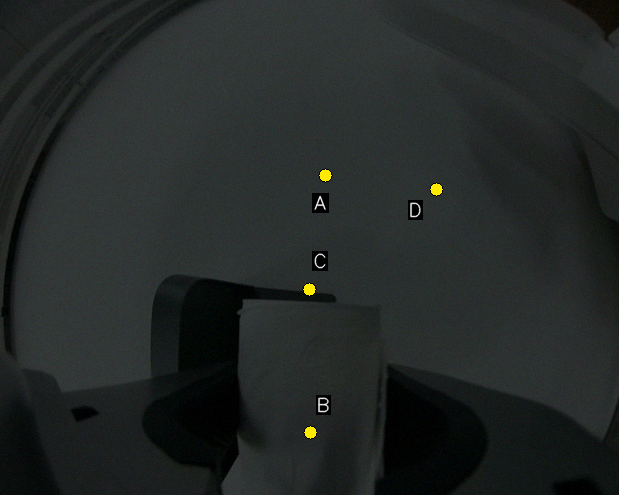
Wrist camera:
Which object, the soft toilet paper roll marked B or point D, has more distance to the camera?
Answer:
point D
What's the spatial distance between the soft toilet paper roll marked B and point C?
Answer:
113 mm
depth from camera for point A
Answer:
186 mm
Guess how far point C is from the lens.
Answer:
160 mm
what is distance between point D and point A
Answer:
117 mm
